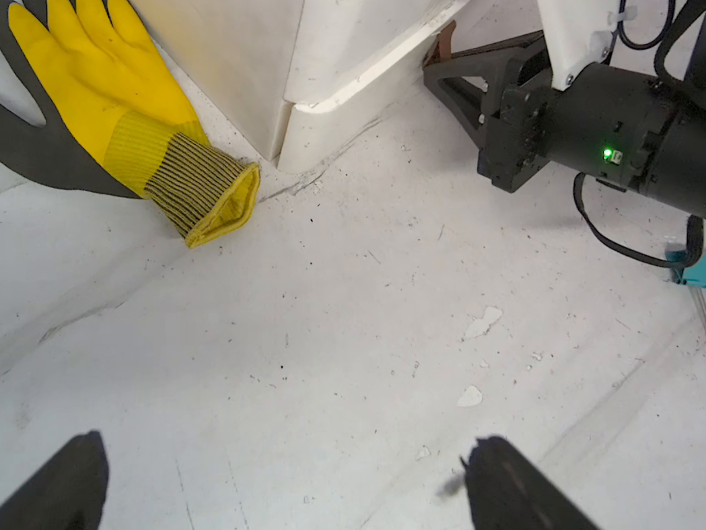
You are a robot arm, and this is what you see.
Camera distance of the surface at [178, 468]?
1) 16.4 centimetres 2) 40.8 centimetres 3) 25.8 centimetres
Answer:
3
Compared with the surface at [69, 265], is the surface at [629, 389] closer to the camera?
1) Yes 2) No
Answer:
2
Camera distance of the surface at [651, 429]?
1) 34.7 centimetres 2) 70.8 centimetres
Answer:
1
